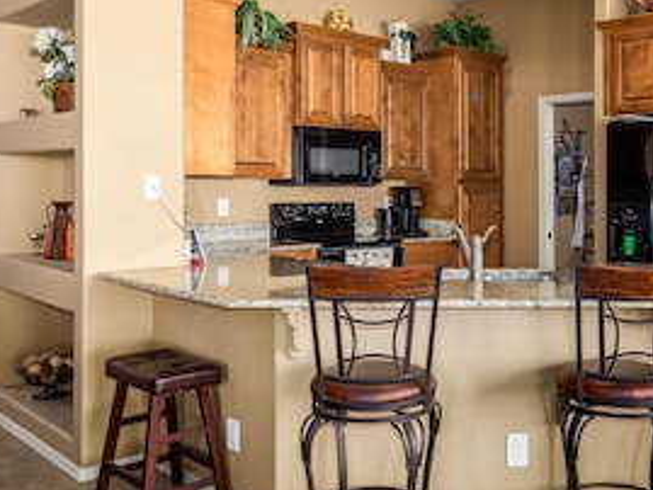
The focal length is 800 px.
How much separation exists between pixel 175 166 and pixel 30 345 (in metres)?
1.62

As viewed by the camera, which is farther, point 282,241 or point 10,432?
point 282,241

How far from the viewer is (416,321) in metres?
3.06

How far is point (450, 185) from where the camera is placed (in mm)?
6349

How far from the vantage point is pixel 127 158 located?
3768 millimetres

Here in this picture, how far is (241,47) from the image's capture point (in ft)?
17.0

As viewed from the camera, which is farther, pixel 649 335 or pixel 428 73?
pixel 428 73

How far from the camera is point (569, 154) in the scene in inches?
249

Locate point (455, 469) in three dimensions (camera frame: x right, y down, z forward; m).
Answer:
(0.50, 0.84, 3.04)

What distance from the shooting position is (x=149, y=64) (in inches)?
149

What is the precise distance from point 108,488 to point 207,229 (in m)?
2.39

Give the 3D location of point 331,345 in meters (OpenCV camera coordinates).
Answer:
(0.03, 0.37, 3.08)

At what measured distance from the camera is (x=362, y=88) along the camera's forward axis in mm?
5926

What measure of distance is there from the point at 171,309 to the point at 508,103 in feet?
12.5

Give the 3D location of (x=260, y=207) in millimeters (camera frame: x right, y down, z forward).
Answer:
(-442, -283, 5905)

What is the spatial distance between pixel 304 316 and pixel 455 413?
683 mm

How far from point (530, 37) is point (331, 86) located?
5.99 ft

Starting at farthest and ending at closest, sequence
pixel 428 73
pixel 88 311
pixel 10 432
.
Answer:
pixel 428 73
pixel 10 432
pixel 88 311

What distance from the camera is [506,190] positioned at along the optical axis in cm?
657

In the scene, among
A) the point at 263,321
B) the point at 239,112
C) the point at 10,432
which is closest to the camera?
the point at 263,321

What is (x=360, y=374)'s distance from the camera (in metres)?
2.72

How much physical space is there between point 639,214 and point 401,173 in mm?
2098

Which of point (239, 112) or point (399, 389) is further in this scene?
point (239, 112)
